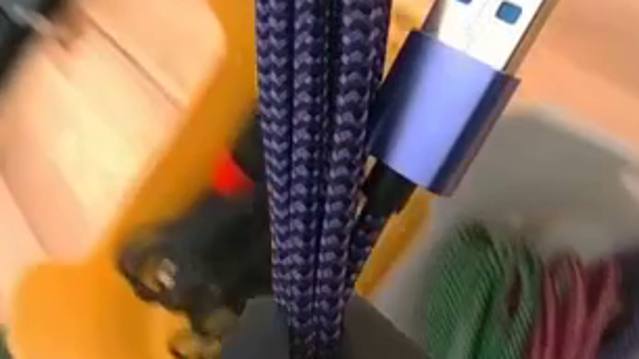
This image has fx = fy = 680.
The spot at (40, 57) lies at roughly 50.9 cm from the camera.
The camera is separated from the spot at (40, 15) by 50.7 cm.
The depth of the spot at (445, 295) is 22.8 cm.
As far as I can tell, the spot at (76, 82) is 46.7 cm from the camera.
The spot at (460, 351) has a depth from the camera of 21.9 cm.
The scene depth at the spot at (21, 90) is 51.2 cm.
